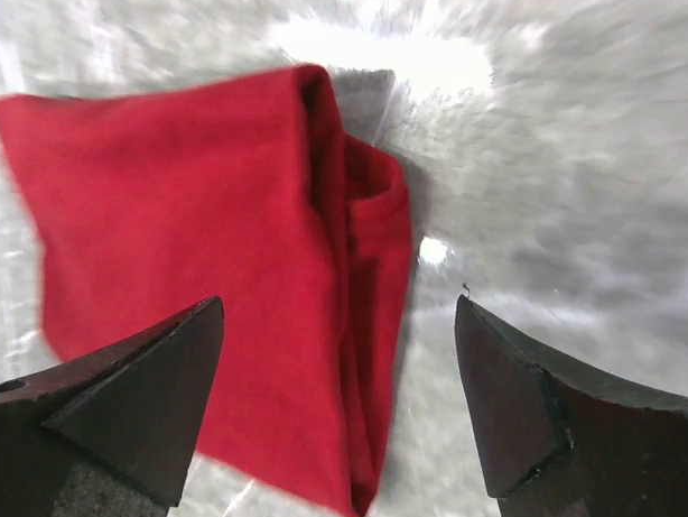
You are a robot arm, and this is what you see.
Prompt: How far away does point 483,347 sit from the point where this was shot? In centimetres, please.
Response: 11.5 centimetres

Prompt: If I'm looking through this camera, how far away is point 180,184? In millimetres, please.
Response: 198 millimetres

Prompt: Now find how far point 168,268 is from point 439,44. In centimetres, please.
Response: 16.4 centimetres

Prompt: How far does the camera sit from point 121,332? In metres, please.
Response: 0.260 metres

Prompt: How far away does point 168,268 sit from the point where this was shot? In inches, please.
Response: 8.9 inches

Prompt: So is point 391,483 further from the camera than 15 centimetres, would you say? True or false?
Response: True

